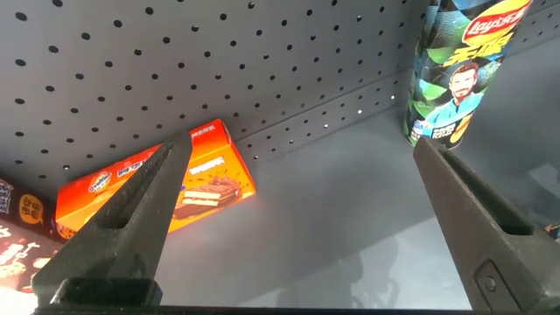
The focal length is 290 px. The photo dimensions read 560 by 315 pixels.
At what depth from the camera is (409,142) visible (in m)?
0.353

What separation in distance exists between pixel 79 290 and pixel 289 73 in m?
0.274

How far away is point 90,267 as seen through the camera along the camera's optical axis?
6.5 cm

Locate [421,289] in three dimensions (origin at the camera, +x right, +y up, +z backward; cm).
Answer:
(12.9, -11.8, -25.9)

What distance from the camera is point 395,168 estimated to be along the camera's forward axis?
338 mm

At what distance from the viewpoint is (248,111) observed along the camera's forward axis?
319mm

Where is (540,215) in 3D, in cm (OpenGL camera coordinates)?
(25.4, -5.5, -27.6)

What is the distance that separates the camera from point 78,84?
23.7 cm

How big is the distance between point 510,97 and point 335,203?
0.277 m

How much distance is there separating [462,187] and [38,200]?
36.8cm

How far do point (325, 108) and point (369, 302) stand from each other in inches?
8.56

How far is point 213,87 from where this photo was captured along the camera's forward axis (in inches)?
11.20

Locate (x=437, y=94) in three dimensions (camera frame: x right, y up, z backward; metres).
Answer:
(0.153, 0.065, -0.278)

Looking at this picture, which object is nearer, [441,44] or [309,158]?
[441,44]

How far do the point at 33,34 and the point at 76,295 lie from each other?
0.227 m

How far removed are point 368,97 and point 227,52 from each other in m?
0.192

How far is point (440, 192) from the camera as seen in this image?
0.102 metres

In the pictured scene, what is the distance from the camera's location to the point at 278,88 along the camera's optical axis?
1.023 ft

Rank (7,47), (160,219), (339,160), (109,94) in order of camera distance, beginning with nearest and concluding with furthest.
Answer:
1. (160,219)
2. (7,47)
3. (109,94)
4. (339,160)

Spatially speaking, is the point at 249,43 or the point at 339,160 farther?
the point at 339,160

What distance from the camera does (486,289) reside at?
79 millimetres

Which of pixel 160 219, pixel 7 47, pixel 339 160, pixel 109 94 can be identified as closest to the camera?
pixel 160 219

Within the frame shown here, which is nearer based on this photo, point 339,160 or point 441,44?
point 441,44
